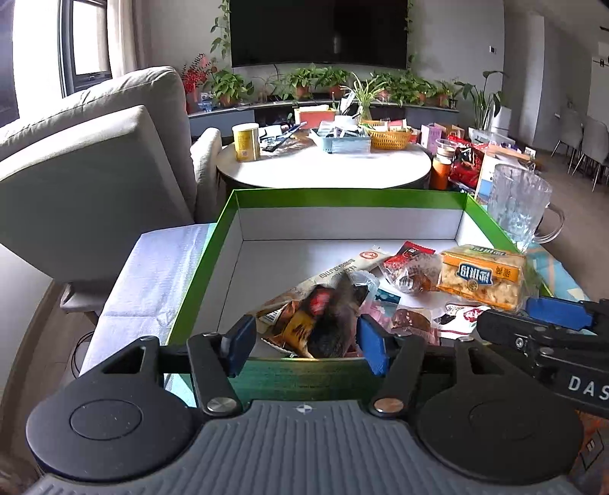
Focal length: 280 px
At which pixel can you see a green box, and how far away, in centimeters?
(225,225), 26.6 centimetres

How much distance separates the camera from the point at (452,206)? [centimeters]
30.7

